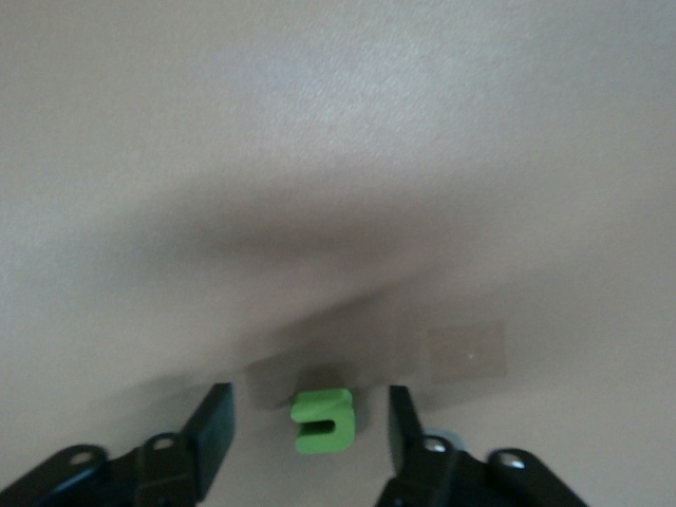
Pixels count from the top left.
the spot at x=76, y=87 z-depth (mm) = 143
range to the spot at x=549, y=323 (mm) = 158
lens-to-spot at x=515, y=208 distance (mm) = 150
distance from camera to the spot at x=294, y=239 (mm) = 153
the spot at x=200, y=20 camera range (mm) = 138
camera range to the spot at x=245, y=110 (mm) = 144
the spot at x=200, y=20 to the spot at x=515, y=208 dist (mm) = 129
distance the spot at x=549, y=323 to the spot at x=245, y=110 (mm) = 140
